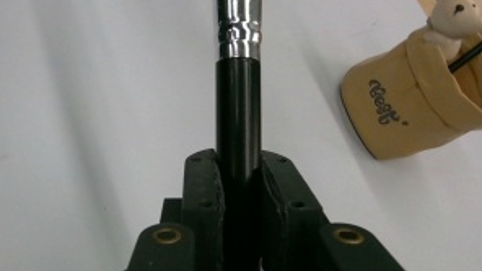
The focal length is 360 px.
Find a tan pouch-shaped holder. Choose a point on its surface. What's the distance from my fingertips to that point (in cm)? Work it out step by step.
Where the fingertips would meet: pixel (232, 178), depth ~ 11.2 cm
Tan pouch-shaped holder: pixel (414, 105), depth ~ 22.3 cm
Ahead = object depth - fingertip depth = 22.3 - 11.2 = 11.1 cm
Right of the fingertips ~ 12.4 cm
Down from the fingertips ~ -4.0 cm
Distance = sqrt(ahead**2 + right**2 + down**2) = sqrt(11.1**2 + 12.4**2 + (-4.0)**2) = 17.1 cm
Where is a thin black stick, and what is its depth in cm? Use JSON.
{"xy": [474, 51], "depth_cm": 23.4}
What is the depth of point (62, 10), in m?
0.207
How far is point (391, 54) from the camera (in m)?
0.235
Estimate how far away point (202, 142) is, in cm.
21.1
